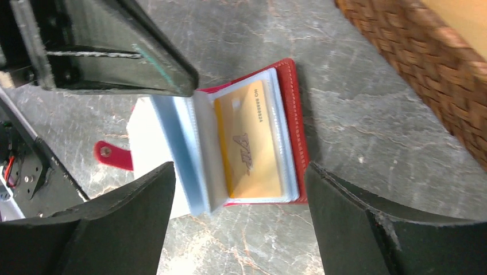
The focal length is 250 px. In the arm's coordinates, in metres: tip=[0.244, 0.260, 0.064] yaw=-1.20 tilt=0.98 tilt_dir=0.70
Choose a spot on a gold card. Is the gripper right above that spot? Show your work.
Gold card: pixel (240, 109)
Spot straight below the gripper: (263, 161)
Gap right in the picture ≈ -0.019 m
Gap up in the picture ≈ 0.040 m
Picture right, in the arm's axes = (cos(yaw), sin(yaw)) = (cos(-1.20), sin(-1.20)) = (0.362, -0.932)
Picture up, in the arm's axes = (-sin(yaw), cos(yaw)) = (0.932, 0.362)
Move = gap right × picture right + gap up × picture up = -0.019 × (0.362, -0.932) + 0.040 × (0.932, 0.362) = (0.030, 0.032) m
Goal = tip + move = (0.244, 0.260) + (0.030, 0.032) = (0.274, 0.292) m
Length of the move = √(0.030² + 0.032²) = 0.044 m
Lined up (within 0.02 m)? 0.044 ≥ 0.02, so no
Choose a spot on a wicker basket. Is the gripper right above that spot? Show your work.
Wicker basket: pixel (432, 57)
Spot straight below the gripper: (263, 161)
Gap right in the picture ≈ 0.094 m
Gap up in the picture ≈ 0.050 m
Picture right, in the arm's axes = (cos(yaw), sin(yaw)) = (cos(-1.20), sin(-1.20)) = (0.362, -0.932)
Picture up, in the arm's axes = (-sin(yaw), cos(yaw)) = (0.932, 0.362)
Move = gap right × picture right + gap up × picture up = 0.094 × (0.362, -0.932) + 0.050 × (0.932, 0.362) = (0.081, -0.070) m
Goal = tip + move = (0.244, 0.260) + (0.081, -0.070) = (0.325, 0.190) m
Length of the move = √(0.081² + (-0.070)²) = 0.107 m
Lined up (within 0.02 m)? 0.107 ≥ 0.02, so no
